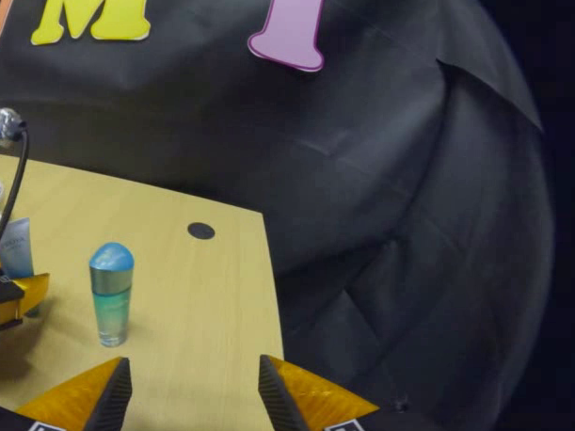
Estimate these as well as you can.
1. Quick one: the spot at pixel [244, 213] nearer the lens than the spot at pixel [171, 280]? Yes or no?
no
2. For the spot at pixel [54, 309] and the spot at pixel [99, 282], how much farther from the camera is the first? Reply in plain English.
The distance from the camera to the spot at pixel [54, 309] minus the distance to the spot at pixel [99, 282] comes out to 0.057 m.
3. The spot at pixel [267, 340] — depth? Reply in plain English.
The z-distance from the camera to the spot at pixel [267, 340] is 0.426 m.
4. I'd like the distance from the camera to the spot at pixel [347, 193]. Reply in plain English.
From the lens, the spot at pixel [347, 193] is about 0.840 m away.
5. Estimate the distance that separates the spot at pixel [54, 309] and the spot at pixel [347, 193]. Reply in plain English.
The distance from the spot at pixel [54, 309] to the spot at pixel [347, 193] is 0.742 m.
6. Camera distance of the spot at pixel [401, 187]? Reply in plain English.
The distance between the camera and the spot at pixel [401, 187] comes out to 0.869 m.
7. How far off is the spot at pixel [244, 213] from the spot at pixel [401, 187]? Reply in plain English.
Measured in 3D, the distance from the spot at pixel [401, 187] to the spot at pixel [244, 213] is 0.468 m.
